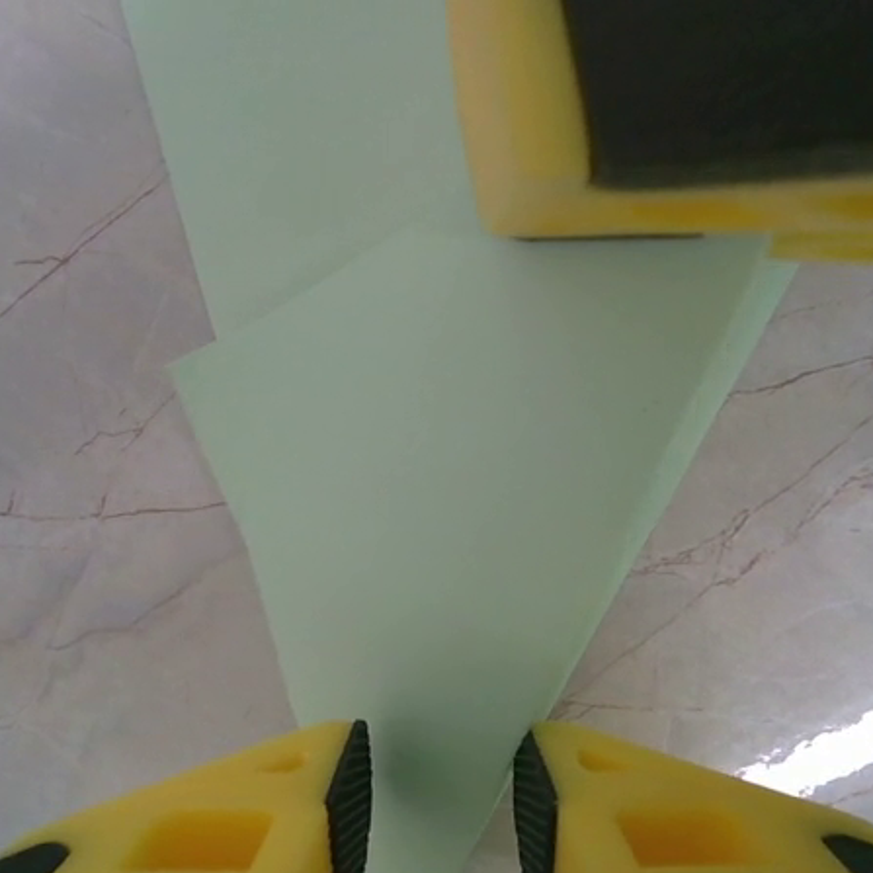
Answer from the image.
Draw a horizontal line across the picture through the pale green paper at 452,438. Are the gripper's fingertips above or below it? Below.
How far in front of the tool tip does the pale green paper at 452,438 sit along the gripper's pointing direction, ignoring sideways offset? 3.7 centimeters.
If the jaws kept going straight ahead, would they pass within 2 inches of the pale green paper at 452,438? Yep.
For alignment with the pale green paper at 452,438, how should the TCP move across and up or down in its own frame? Right by 0.2 centimeters / up by 2.7 centimeters.
